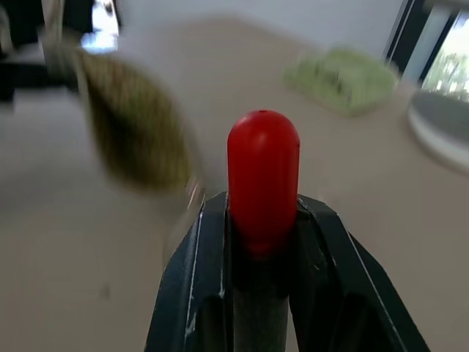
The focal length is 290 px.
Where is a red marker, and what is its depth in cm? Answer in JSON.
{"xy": [262, 139], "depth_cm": 6.4}
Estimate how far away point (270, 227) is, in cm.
6.9
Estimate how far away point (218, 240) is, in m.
0.065
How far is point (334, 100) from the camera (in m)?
0.417
